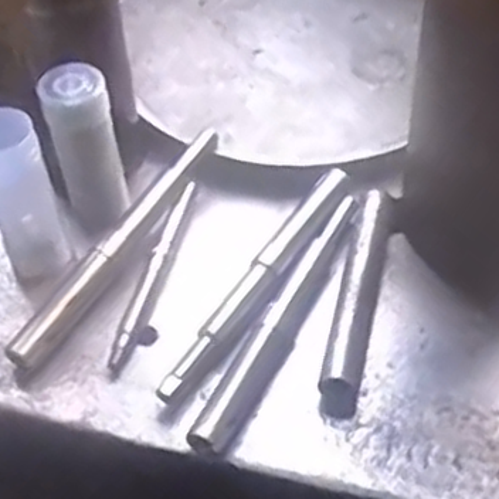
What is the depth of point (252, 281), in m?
0.536
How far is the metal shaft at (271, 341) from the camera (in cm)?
52.9
